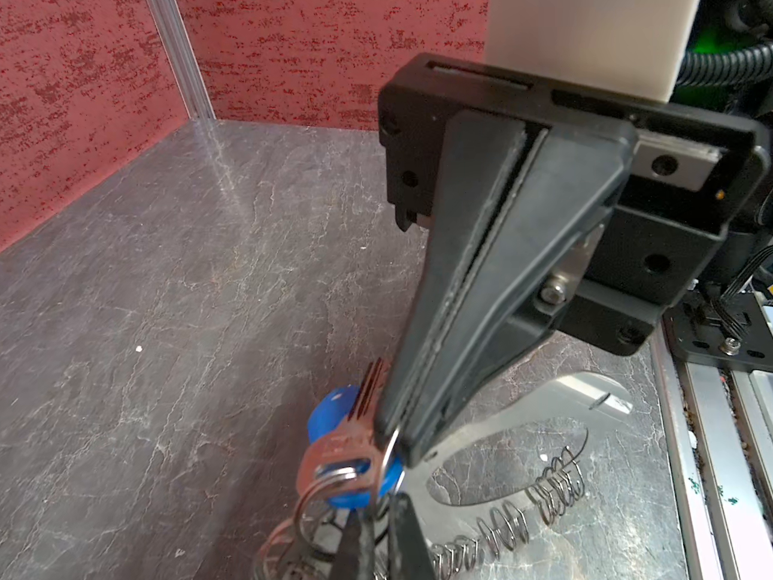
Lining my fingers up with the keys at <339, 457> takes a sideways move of 0.009 m to the left.
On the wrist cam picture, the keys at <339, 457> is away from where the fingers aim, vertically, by 0.016 m up.
